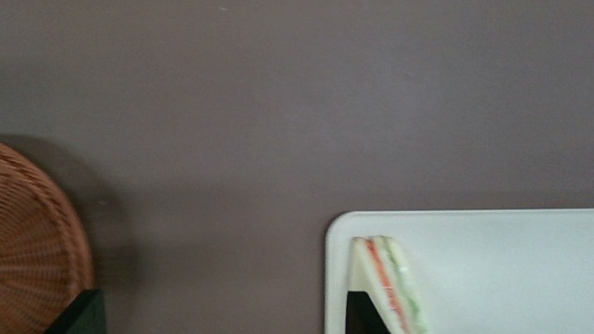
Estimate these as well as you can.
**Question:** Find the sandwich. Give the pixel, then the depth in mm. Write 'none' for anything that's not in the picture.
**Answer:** (x=390, y=286), 462 millimeters

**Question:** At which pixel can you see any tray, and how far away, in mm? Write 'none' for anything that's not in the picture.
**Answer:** (x=509, y=296), 469 millimeters

